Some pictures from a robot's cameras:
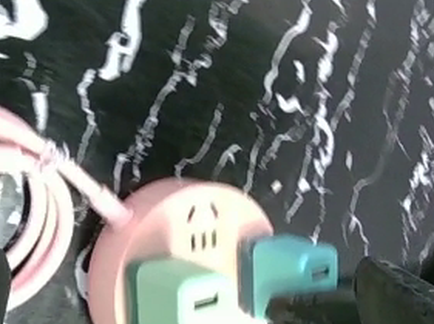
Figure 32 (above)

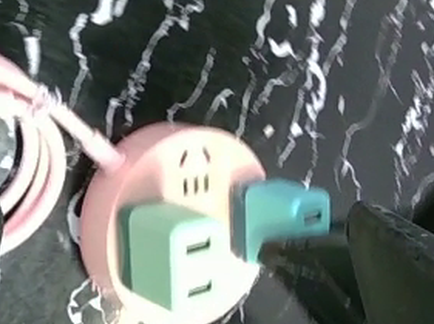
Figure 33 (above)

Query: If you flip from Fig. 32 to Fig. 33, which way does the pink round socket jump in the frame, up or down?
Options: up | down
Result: up
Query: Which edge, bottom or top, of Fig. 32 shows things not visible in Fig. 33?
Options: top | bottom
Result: top
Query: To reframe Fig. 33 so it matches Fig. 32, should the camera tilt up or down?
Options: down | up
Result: up
